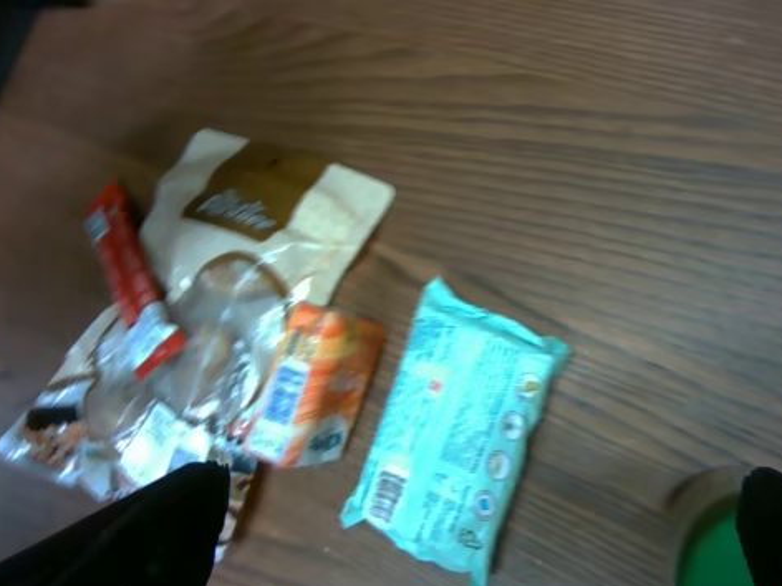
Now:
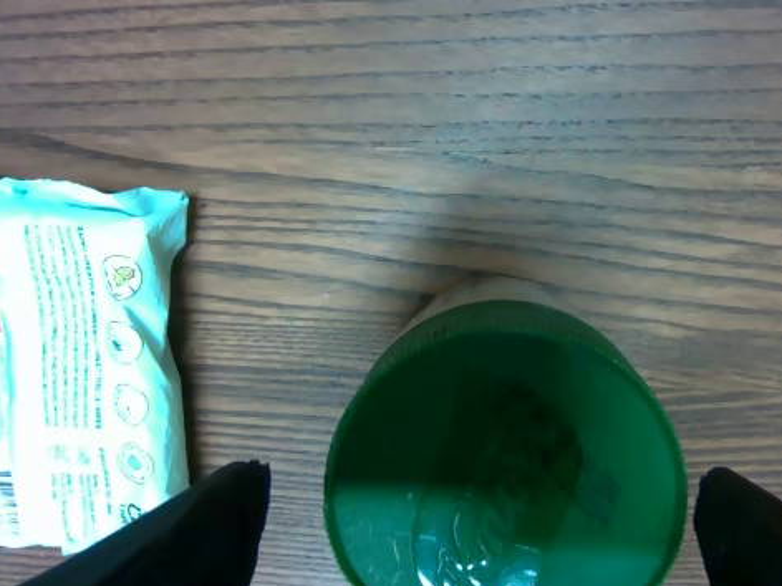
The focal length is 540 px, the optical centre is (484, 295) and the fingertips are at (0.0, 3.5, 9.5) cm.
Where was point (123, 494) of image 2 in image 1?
[467, 521]
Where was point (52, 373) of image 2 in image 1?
[459, 428]
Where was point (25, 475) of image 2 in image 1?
[412, 485]
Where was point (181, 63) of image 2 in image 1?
[588, 268]
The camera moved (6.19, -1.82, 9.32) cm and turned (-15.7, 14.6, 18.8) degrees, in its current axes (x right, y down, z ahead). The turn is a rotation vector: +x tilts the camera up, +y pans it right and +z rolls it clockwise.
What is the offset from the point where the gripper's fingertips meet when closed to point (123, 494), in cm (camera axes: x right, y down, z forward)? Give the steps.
Same point in image 1: (467, 521)
Lens distortion: small
With the camera's turn undone = (467, 521) rotated by (15.7, -14.6, -18.8) degrees = (381, 382)
Shift in x = 381 - 123 = 258 px
Pixels from centre = 381 - 484 = -103 px
Depth = (focal length * move right - pixels from centre * move ahead) / shift = (540 * 6.19 - (-103) * 9.32) / 258 = (3342.6 - (-959.96)) / 258 = 4302.56 / 258 = 16.7 cm
Right of the camera = (x - centre x) * depth / focal length = (123 - 484) * 16.7 / 540 = -11.2 cm
Down from the camera = (y - centre y) * depth / focal length = (494 - 295) * 16.7 / 540 = 6.2 cm
Offset = (right, down, depth) - fingertips = (-11.2, 6.2, 16.7) - (0.0, 3.5, 9.5) = (-11.2, 2.7, 7.2) cm
Is that point where the fingertips would close? no
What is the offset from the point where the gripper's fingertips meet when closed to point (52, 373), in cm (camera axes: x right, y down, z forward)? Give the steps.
Same point in image 1: (459, 428)
Lens distortion: small
With the camera's turn undone = (459, 428) rotated by (15.7, -14.6, -18.8) degrees = (342, 305)
Shift in x = 342 - 52 = 290 px
Pixels from centre = 342 - 484 = -142 px
Depth = (focal length * move right - pixels from centre * move ahead) / shift = (540 * 6.19 - (-142) * 9.32) / 290 = (3342.6 - (-1323.44)) / 290 = 4666.04 / 290 = 16.1 cm
Right of the camera ≈ -13.1 cm
Down from the camera ≈ 2.4 cm
Offset = (right, down, depth) - fingertips = (-13.1, 2.4, 16.1) - (0.0, 3.5, 9.5) = (-13.1, -1.1, 6.6) cm
Is that point where the fingertips would close? no
